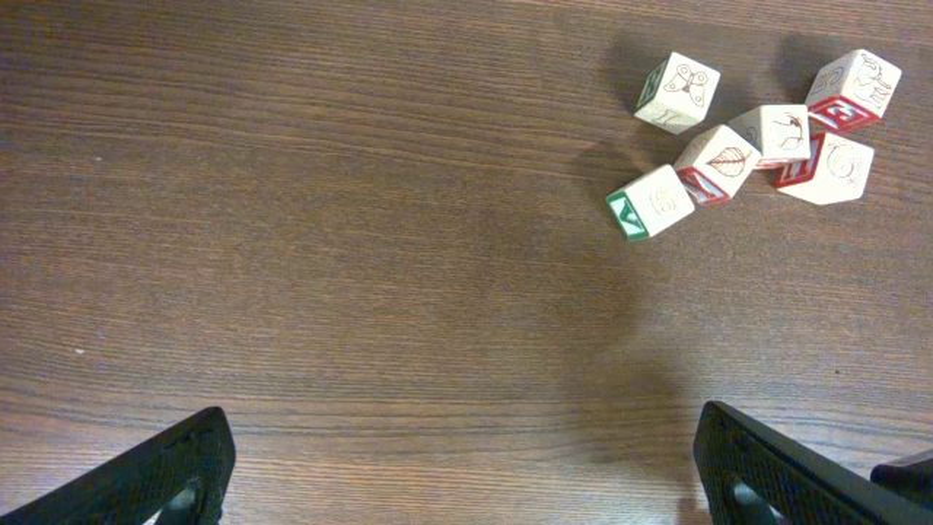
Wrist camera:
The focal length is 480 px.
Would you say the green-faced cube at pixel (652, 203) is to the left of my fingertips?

No

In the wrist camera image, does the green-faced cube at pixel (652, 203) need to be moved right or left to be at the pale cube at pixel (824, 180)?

Right

